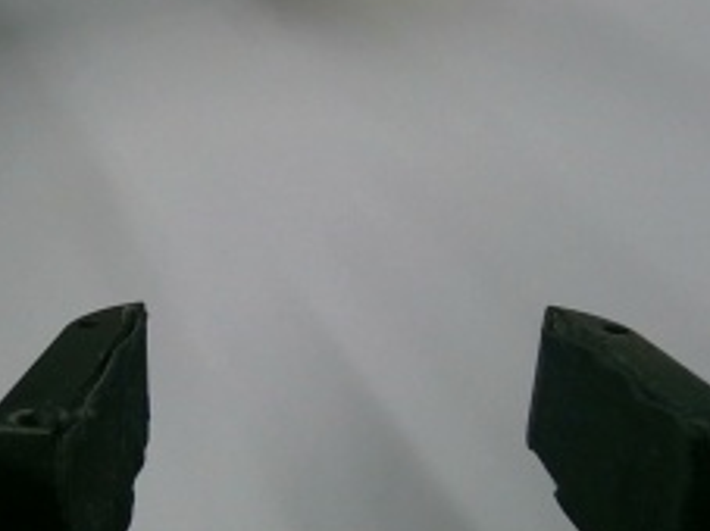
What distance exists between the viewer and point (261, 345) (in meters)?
0.209

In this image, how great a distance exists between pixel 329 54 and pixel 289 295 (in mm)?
125

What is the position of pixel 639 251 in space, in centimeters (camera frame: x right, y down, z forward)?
(8.4, -0.4, 21.5)

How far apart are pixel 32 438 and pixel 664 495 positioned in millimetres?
67

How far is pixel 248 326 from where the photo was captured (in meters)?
0.214

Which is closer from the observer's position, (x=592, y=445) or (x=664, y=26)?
(x=592, y=445)

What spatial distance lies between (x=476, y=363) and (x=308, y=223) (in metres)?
0.077

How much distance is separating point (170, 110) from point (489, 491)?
0.201m

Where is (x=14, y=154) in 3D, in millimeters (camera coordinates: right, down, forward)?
(-149, -49, 285)

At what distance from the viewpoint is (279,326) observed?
0.213 metres

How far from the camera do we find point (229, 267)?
230mm

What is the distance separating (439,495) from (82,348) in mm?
118

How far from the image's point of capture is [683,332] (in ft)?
0.644

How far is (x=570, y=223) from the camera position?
0.224 m

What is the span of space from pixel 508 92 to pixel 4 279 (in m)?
0.201

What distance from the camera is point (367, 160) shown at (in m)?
0.253

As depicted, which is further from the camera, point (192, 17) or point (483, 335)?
point (192, 17)

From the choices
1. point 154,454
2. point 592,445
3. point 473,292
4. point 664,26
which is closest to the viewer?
point 592,445

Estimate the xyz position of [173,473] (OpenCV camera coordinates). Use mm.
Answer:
(-52, 59, 187)

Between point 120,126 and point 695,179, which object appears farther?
point 120,126

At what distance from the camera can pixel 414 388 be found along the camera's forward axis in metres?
0.195

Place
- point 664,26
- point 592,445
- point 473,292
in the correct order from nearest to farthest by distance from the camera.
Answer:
point 592,445 < point 473,292 < point 664,26

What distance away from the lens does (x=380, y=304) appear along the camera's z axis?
0.700ft
